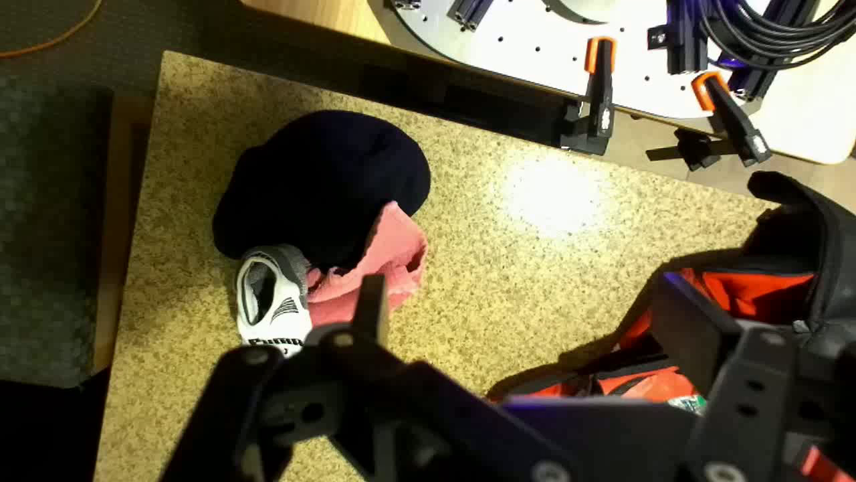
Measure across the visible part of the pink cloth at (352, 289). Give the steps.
Actual size ≈ 14.6 cm
Endpoints: (313, 324), (421, 230)
Apparent size = sqrt((421 - 313)^2 + (324 - 230)^2) = 143 px
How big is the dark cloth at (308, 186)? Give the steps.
Actual size ≈ 18.7 cm
Endpoints: (232, 177), (423, 201)
Apparent size = sqrt((423 - 232)^2 + (201 - 177)^2) = 193 px
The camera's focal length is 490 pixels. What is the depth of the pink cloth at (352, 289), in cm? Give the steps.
Depth = focal length * actual size / apparent size = 490 * 14.6 / 143 = 50.0 cm
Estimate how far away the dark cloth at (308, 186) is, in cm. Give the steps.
Depth = focal length * actual size / apparent size = 490 * 18.7 / 193 = 47.5 cm
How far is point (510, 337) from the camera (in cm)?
54.7
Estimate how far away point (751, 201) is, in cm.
53.4
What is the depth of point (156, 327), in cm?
53.2
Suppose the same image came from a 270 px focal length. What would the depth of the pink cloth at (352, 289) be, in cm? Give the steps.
Depth = focal length * actual size / apparent size = 270 * 14.6 / 143 = 27.6 cm
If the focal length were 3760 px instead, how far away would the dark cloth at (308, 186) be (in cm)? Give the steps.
Depth = focal length * actual size / apparent size = 3760 * 18.7 / 193 = 364.3 cm
